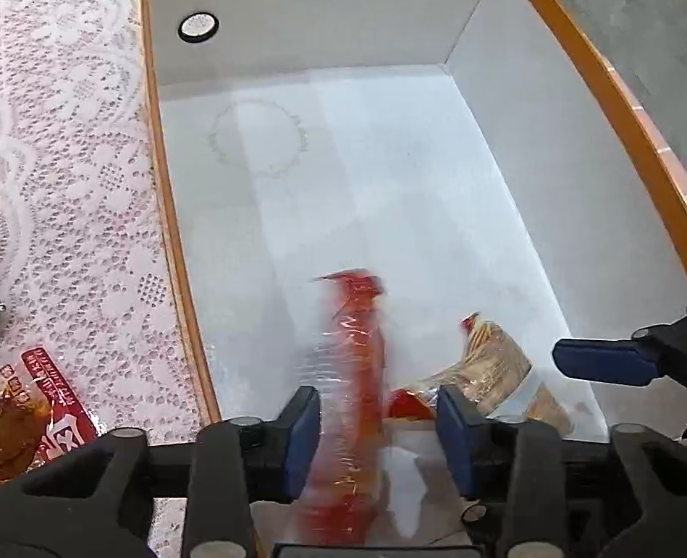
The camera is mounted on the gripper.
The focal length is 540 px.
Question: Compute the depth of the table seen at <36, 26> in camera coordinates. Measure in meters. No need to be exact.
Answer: 0.31 m

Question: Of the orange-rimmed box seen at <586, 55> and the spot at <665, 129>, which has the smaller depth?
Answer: the orange-rimmed box seen at <586, 55>

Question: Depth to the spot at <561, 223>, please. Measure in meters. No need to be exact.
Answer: 0.29 m

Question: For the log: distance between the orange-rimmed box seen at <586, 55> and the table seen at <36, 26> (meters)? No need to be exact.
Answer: 0.36 m

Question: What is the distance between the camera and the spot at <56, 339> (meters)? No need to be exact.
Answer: 0.24 m

